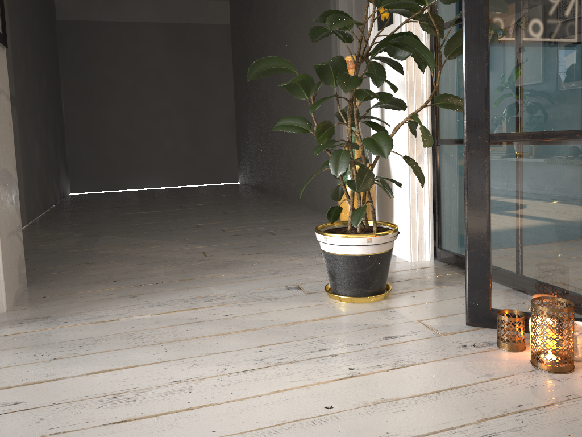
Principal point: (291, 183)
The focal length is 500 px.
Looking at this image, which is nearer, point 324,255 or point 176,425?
point 176,425

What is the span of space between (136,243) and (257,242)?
0.88 m

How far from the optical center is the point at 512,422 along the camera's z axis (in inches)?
46.5

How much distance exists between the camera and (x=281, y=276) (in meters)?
2.52

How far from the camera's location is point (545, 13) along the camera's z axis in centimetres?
156

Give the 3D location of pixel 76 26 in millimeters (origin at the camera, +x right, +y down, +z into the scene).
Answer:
(-3259, -2391, 7637)

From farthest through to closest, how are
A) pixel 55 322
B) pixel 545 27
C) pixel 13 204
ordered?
pixel 13 204 → pixel 55 322 → pixel 545 27

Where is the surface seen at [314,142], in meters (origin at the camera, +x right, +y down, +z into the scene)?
(0.22, -0.39, 4.76)

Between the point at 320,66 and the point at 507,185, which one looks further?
the point at 320,66

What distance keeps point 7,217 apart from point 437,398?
77.2 inches

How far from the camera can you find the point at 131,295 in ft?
7.63

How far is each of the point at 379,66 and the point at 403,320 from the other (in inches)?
42.4

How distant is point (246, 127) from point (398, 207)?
5.10 metres

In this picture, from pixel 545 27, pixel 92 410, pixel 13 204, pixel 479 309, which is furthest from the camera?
pixel 13 204

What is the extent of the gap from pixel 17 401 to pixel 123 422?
0.36 metres

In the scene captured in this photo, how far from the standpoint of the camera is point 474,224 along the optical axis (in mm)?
1705

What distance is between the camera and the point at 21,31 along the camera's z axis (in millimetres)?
5031

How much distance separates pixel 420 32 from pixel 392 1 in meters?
0.67

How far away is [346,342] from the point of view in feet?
5.53

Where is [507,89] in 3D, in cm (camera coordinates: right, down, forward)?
(70, -31, 163)

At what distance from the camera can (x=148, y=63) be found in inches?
314

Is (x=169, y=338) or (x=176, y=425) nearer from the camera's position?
(x=176, y=425)

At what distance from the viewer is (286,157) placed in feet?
18.6
